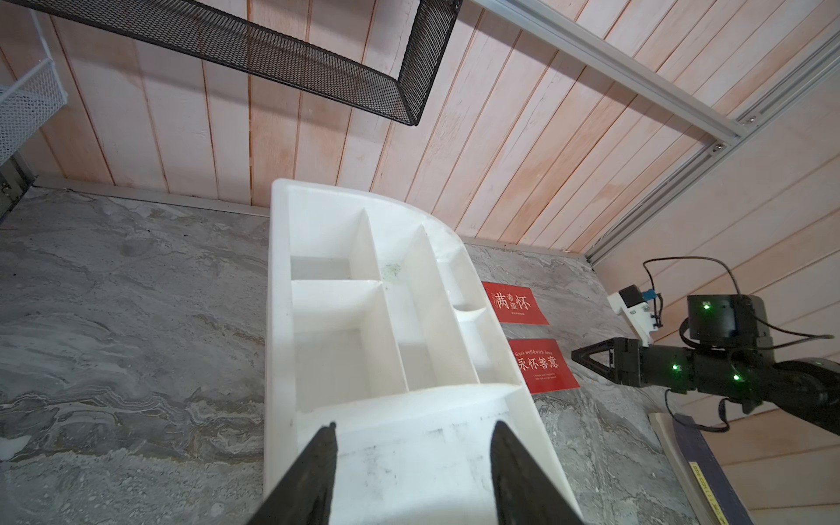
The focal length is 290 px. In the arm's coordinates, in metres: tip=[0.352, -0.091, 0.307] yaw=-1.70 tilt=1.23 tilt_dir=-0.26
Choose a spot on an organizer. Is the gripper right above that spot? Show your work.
Organizer: at (389, 358)
Spot straight below the gripper: (353, 483)
Gap right in the picture ≈ 0.005 m
Gap up in the picture ≈ 0.048 m
Picture right, in the arm's axes = (cos(yaw), sin(yaw)) = (cos(-1.70), sin(-1.70)) = (-0.129, -0.992)
Picture up, in the arm's axes = (-sin(yaw), cos(yaw)) = (0.992, -0.129)
Move = gap right × picture right + gap up × picture up = 0.005 × (-0.129, -0.992) + 0.048 × (0.992, -0.129) = (0.047, -0.011) m
New position = tip + move = (0.352, -0.091) + (0.047, -0.011) = (0.399, -0.102) m
Distance to move = √(0.047² + (-0.011)²) = 0.048 m
Lined up (within 0.02 m)? 0.048 ≥ 0.02, so no
